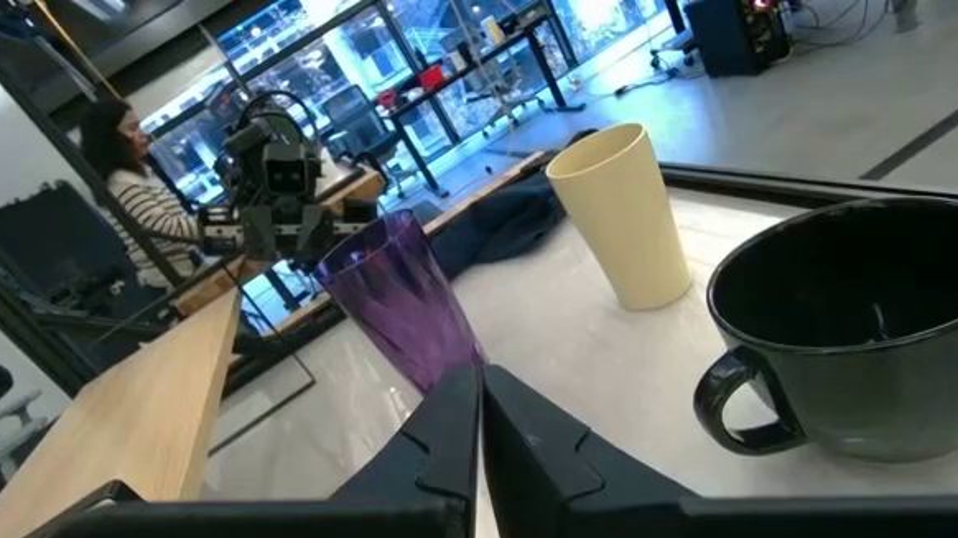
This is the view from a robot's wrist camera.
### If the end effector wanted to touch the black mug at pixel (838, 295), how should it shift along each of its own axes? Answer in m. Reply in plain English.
In the end effector's own frame, reaching the black mug at pixel (838, 295) takes a move of 0.192 metres right, 0.039 metres down and 0.158 metres forward.

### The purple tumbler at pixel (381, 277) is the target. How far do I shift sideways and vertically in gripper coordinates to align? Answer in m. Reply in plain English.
The alignment correction needed for the purple tumbler at pixel (381, 277) in the gripper's own frame is 0.053 metres left and 0.064 metres down.

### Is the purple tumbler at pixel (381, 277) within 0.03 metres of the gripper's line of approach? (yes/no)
no

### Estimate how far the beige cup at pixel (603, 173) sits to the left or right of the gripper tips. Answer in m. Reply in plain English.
Roughly 0.102 metres right for the beige cup at pixel (603, 173).

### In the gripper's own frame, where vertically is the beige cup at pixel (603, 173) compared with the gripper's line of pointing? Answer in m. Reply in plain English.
Should be 0.005 metres up.

